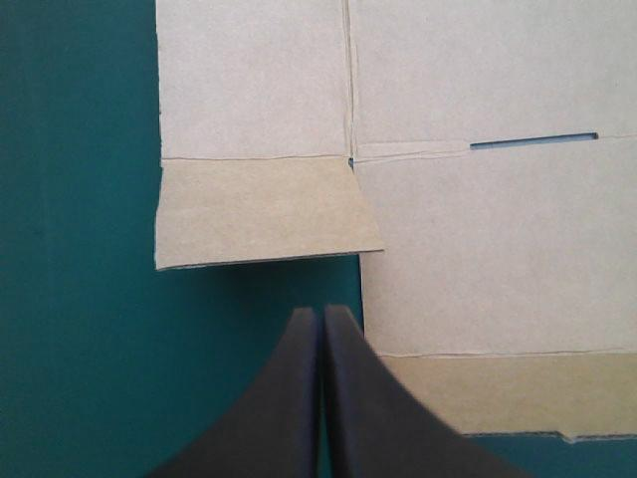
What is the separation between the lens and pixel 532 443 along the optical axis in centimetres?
23.4

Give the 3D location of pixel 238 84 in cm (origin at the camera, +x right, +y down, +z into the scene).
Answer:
(-4.2, -7.3, 27.5)

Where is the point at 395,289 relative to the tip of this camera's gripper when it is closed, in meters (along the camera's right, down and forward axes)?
(0.040, 0.007, 0.131)

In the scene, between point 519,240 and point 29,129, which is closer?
point 519,240

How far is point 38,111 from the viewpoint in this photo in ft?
0.97

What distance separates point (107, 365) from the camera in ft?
0.90

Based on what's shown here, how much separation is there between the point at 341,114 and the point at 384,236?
70mm

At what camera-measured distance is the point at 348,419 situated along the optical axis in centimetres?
7.2

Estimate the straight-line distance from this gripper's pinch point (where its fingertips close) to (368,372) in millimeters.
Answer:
36

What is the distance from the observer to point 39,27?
0.981ft

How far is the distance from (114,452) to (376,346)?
0.502ft

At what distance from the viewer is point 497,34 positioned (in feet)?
0.83

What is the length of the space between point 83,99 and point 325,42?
0.14 meters

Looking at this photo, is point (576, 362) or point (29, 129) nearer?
point (576, 362)

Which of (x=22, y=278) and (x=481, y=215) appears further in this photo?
(x=22, y=278)

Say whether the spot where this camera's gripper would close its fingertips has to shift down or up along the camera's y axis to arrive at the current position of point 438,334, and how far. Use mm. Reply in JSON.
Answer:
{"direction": "down", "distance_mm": 28}

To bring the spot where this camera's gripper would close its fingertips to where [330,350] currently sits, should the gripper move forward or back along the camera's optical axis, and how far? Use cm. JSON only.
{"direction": "back", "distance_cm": 2.6}

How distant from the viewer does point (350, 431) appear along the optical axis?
0.224ft

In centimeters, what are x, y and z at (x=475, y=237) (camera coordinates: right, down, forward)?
(8.0, 1.2, 24.7)

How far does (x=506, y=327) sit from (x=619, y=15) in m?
0.16

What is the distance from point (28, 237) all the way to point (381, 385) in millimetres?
272

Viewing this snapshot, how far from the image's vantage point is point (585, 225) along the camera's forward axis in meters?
0.24

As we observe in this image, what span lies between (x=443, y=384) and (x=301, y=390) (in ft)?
0.60

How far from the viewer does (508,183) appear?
24.6 cm

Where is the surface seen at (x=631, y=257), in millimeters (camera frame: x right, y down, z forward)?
(149, 20, 234)
